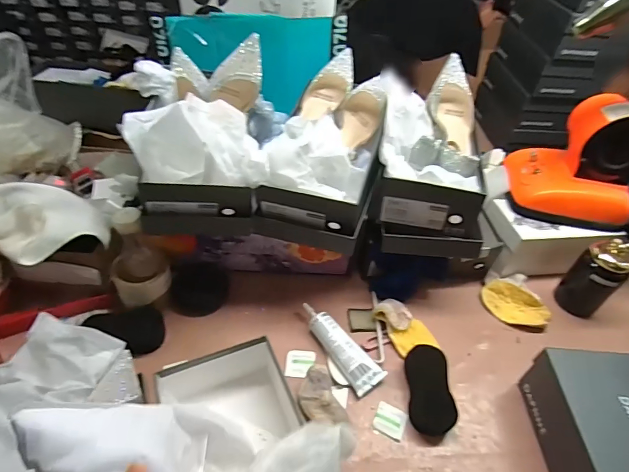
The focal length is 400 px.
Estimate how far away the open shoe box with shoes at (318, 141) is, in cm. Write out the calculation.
Endpoints: (348, 49), (297, 243)
Actual size ≈ 32.5 cm
Apparent size = sqrt((348 - 297)^2 + (243 - 49)^2) = 201 px
Distance = focal length * actual size / apparent size = 400 * 32.5 / 201 = 64.7 cm
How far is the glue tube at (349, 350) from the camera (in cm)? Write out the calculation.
Endpoints: (302, 304), (380, 382)
Actual size ≈ 17.9 cm
Apparent size = sqrt((380 - 302)^2 + (382 - 304)^2) = 110 px
Distance = focal length * actual size / apparent size = 400 * 17.9 / 110 = 65.1 cm
